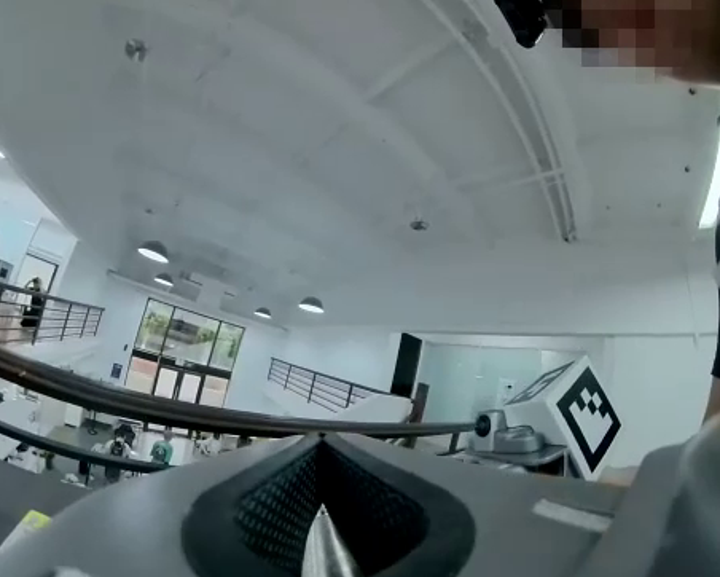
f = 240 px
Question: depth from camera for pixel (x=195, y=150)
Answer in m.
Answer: 2.805 meters

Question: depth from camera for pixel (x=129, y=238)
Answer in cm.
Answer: 446.7 centimeters

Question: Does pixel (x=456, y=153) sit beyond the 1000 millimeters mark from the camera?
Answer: Yep

